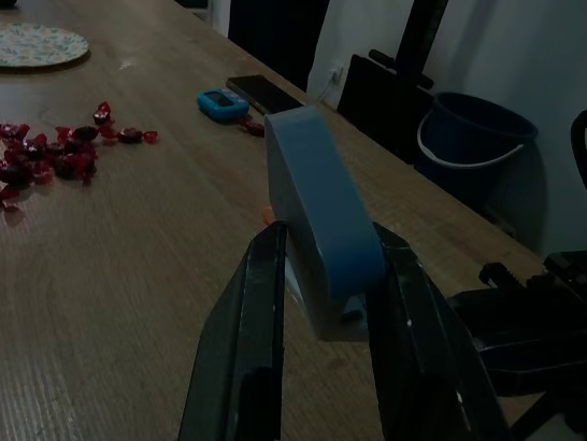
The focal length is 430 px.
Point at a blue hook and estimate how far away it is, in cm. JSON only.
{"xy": [317, 216], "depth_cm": 8.2}
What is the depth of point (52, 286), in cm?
31.0
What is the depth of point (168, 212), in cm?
39.7
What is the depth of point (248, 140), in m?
0.536
